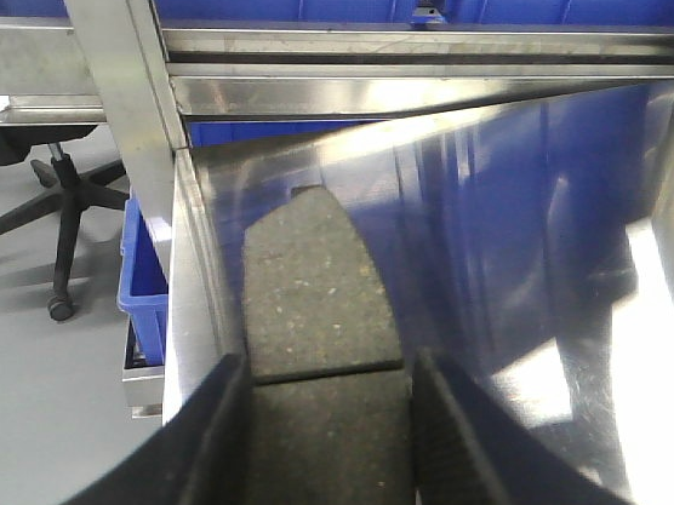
Query: How much distance separates the camera from pixel (597, 102)? (in inches) No need to be exact.
Result: 24 inches
Query: How much distance separates the camera from pixel (260, 424)? (in inches) No need to be exact.
Result: 4 inches
Query: How much distance separates the camera from pixel (401, 434)? (in inches) No need to be exact.
Result: 4 inches
Query: How much distance separates the camera from pixel (567, 361)? (in inches) No need to be exact.
Result: 15 inches
Query: How much distance separates the camera from pixel (292, 428)? (in inches) No need to be exact.
Result: 4 inches
Query: How much distance separates the camera from pixel (72, 262)? (in inches) No need to be exact.
Result: 62 inches
Query: What's the range from the camera to pixel (321, 12)? (in inches) No need to be exact.
Result: 25 inches
Query: Can you measure pixel (292, 428) to pixel (567, 361)? (in inches) No need to be exact.
Result: 13 inches
